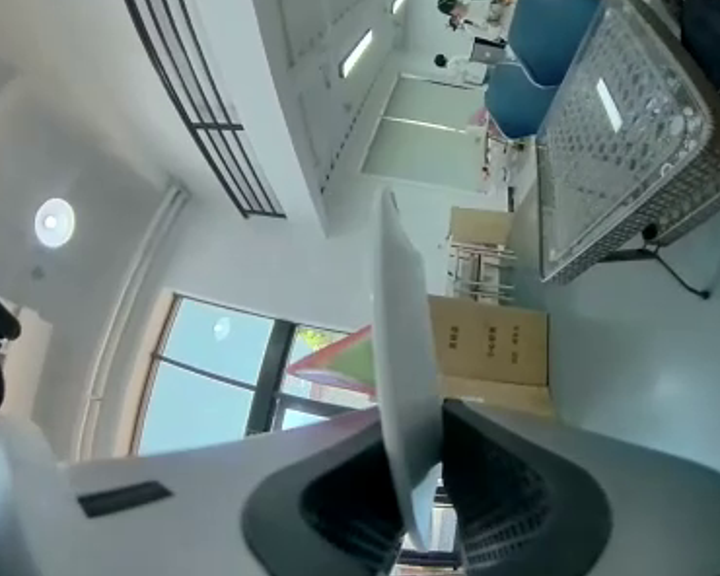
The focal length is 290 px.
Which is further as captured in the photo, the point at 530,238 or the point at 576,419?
the point at 530,238

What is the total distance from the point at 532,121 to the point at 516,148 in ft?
11.064

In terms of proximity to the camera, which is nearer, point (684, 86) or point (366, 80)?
point (684, 86)

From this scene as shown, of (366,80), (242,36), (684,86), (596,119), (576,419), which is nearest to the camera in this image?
(684,86)

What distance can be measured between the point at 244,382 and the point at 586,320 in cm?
386.7

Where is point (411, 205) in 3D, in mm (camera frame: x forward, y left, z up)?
(4110, -720, 1210)

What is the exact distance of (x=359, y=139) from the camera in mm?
4677

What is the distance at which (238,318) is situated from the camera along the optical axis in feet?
13.517

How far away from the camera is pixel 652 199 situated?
0.301 m

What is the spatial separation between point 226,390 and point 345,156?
12.530 feet

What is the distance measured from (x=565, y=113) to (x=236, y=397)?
4291mm

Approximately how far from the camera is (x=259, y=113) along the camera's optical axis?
7.563 ft

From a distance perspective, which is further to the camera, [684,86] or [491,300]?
[491,300]

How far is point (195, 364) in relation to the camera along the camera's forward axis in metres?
3.976

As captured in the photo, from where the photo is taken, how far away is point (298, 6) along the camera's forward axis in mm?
2160

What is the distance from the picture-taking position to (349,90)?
4.064 meters

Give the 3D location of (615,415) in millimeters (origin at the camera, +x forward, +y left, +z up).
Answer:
(946, -1110, -625)

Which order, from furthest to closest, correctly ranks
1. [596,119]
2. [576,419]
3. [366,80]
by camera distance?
[366,80] > [576,419] > [596,119]

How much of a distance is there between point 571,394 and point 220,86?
3697 millimetres

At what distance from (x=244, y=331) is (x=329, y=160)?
269.5 cm

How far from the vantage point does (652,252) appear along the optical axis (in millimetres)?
581

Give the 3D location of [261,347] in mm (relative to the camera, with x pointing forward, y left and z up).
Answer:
(3937, 1307, -779)

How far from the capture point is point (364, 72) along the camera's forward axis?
14.487 feet
